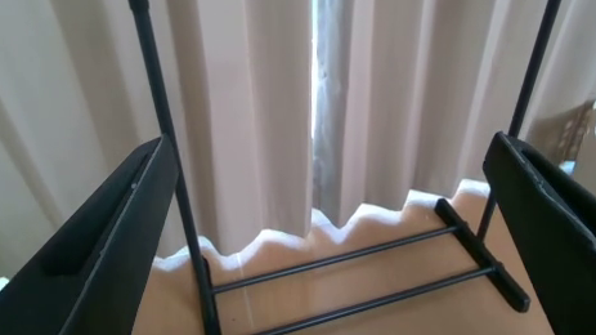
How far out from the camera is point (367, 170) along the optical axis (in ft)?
4.02

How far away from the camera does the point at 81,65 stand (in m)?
0.82

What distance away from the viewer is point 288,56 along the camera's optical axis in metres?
0.91

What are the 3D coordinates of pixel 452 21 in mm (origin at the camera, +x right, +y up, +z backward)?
(371, 352, -1006)

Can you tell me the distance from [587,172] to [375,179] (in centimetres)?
61.0

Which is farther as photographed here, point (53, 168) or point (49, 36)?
point (53, 168)

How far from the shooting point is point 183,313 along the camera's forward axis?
106.8 cm

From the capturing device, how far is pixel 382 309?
1.06 m

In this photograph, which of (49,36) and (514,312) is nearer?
(49,36)

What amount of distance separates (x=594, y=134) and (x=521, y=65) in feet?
0.90

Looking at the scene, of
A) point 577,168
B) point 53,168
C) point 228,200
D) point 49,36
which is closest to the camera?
point 49,36

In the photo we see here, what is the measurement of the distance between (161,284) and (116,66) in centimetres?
60.4

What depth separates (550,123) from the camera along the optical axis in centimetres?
129.3

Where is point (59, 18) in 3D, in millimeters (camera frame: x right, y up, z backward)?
(-435, 272, -766)

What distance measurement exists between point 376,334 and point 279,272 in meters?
0.30

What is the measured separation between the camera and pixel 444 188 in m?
1.31

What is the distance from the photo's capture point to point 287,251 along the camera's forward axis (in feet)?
3.99

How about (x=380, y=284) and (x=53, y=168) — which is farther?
(x=380, y=284)

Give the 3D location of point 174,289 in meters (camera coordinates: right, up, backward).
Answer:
(-0.330, -0.325, -1.125)

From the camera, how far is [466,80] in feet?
3.54

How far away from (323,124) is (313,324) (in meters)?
0.49

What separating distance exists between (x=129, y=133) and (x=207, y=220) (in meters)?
0.31

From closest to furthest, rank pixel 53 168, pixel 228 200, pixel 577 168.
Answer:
pixel 53 168, pixel 228 200, pixel 577 168
